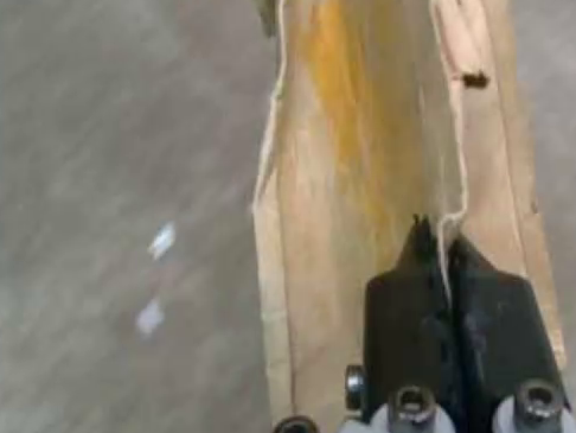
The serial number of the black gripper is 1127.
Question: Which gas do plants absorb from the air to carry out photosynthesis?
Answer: Plants absorb carbon dioxide from the air to carry out photosynthesis.

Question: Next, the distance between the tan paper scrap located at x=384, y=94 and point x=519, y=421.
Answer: 8.5 cm

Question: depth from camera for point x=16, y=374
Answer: 22.9 cm

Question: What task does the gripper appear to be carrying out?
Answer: The gripper appears to be grasping a piece of litter or packaging by its edge.

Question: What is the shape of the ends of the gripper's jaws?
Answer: The ends of the jaws taper to narrow points.

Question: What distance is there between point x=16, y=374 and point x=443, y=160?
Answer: 17.4 cm

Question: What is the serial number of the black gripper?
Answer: The serial number of the black gripper is 1127.

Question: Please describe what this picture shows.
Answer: The picture shows a black two-jawed gripper pinching the edge of a long, tan, paper-like item with a yellow-orange stain, above a grey surface on which two small whitish scraps lie.

